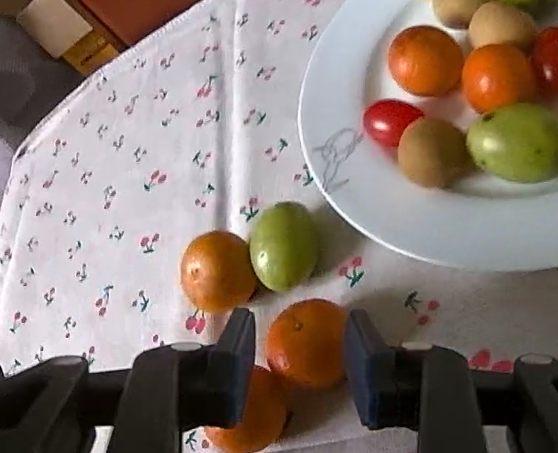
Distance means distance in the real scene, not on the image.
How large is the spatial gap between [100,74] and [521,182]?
1.187 ft

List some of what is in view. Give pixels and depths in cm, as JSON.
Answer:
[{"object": "small orange", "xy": [305, 341], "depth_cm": 18.0}, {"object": "green fruit", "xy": [285, 247], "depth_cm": 21.2}, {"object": "white plate", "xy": [449, 239], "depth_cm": 18.1}]

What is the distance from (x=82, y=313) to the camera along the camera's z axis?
29.8 cm

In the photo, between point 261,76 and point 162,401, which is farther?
point 261,76

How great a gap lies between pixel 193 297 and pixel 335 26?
15.3 centimetres

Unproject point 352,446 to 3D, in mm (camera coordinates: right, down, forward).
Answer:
(25, 75, 177)

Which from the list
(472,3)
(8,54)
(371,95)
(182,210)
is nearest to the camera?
(472,3)

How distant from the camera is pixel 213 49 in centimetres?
35.5

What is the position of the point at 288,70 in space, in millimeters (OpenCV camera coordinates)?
(5, -86, 297)

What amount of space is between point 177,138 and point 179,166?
0.026 m

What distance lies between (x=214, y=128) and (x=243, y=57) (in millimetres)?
54

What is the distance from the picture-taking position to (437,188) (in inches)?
7.72

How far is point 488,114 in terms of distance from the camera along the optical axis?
0.580ft

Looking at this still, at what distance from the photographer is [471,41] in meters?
0.207

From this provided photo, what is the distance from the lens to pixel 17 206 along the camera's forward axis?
1.349 ft

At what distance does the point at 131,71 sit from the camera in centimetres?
40.5

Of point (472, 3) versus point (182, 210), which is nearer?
point (472, 3)

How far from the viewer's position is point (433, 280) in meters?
0.192
